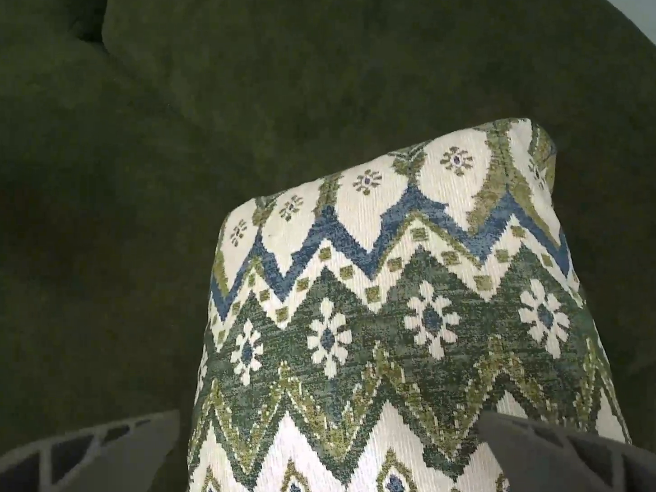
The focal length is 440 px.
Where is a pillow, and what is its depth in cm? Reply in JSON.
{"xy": [397, 296], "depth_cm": 34.1}
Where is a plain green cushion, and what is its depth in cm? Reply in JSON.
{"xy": [333, 13], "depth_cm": 49.1}
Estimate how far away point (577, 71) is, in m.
0.425
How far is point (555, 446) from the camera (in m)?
0.085
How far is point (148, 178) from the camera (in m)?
0.610
